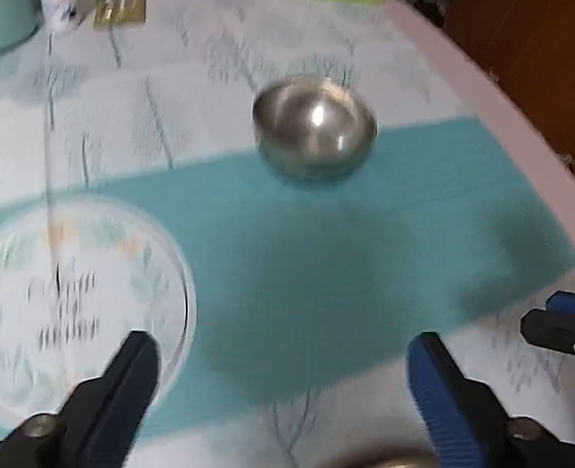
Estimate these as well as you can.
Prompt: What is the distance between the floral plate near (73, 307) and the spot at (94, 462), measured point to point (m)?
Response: About 0.265 m

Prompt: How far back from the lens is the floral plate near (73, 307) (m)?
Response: About 0.303 m

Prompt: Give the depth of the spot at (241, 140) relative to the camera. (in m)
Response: About 0.425 m

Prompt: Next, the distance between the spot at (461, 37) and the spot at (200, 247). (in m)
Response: About 2.148 m

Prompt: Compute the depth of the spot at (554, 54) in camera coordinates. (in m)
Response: About 1.521 m

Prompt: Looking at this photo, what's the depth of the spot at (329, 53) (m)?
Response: About 0.542 m

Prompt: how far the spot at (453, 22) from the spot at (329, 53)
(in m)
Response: About 1.877 m

